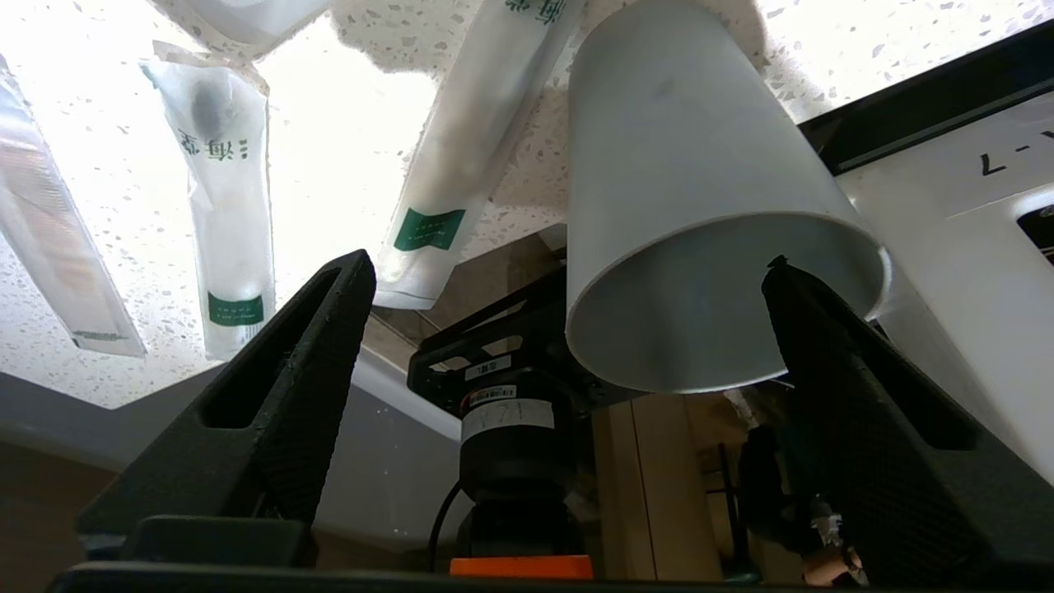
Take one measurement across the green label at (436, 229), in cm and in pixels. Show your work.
Physical span ≈ 2.7 cm
Endpoints: (400, 229), (457, 230)
Span in the image = √((457 − 400)² + (230 − 229)²) = 57 px
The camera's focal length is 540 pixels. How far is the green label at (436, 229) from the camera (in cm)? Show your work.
Depth = focal length × physical span ÷ span in the image = 540 × 2.7 ÷ 57 = 25.6 cm
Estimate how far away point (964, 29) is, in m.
0.19
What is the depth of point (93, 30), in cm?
18.6
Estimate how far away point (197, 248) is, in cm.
25.4
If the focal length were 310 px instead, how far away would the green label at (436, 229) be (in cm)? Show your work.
Depth = focal length × physical span ÷ span in the image = 310 × 2.7 ÷ 57 = 14.7 cm
